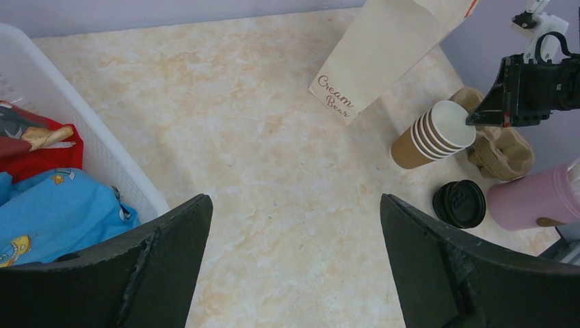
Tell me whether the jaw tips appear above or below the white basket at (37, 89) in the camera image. Below.
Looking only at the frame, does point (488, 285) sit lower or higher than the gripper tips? Lower.
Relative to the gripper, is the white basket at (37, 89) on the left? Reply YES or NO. YES.
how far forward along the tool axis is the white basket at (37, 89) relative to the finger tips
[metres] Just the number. 0.250
